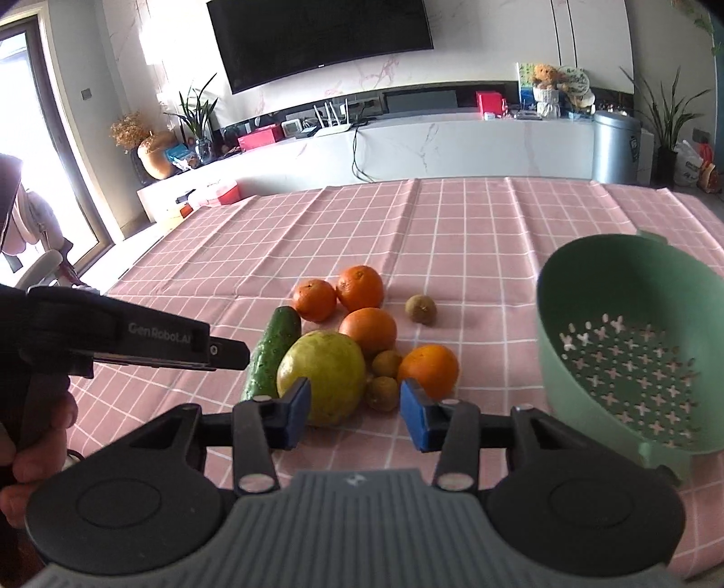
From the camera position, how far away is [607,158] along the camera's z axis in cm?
112.2

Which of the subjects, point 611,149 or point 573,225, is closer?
point 573,225

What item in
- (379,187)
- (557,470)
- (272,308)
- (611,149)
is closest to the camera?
(557,470)

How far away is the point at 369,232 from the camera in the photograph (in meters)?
0.462

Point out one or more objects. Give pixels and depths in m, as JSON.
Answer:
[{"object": "green colander", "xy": [633, 344], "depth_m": 0.224}]

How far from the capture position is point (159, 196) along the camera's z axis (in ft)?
6.976

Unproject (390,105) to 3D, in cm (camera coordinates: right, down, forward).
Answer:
(19.2, -114.8, 171.0)

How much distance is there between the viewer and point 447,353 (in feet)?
0.748

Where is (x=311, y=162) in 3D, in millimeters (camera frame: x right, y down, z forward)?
(-251, -789, 1751)

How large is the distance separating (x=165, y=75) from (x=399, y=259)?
8.087 ft

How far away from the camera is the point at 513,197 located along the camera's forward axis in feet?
1.524

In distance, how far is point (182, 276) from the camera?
49.0cm

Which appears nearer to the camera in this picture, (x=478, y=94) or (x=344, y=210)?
(x=344, y=210)

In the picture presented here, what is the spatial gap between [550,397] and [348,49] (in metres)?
1.867

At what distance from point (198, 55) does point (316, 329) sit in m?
2.290

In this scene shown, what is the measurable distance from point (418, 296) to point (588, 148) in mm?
1682

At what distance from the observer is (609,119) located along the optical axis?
1.011 meters

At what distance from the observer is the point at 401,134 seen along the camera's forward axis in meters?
1.546
